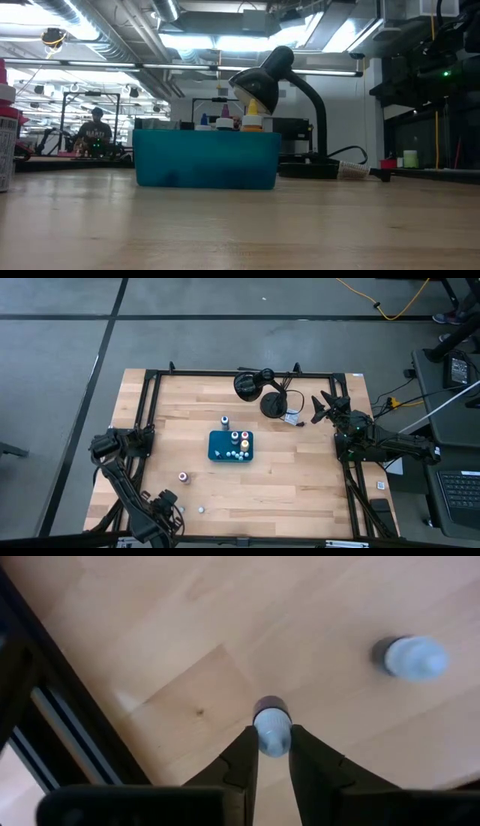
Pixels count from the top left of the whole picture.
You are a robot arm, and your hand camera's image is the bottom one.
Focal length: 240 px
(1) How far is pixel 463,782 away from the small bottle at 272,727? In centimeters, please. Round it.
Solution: 12 cm
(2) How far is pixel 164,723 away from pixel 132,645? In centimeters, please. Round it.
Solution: 6 cm
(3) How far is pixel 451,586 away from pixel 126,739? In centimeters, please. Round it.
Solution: 22 cm
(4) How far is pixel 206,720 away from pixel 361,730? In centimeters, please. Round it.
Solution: 10 cm
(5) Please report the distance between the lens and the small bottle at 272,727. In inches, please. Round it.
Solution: 4 in
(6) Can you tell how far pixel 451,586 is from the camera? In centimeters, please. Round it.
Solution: 12 cm
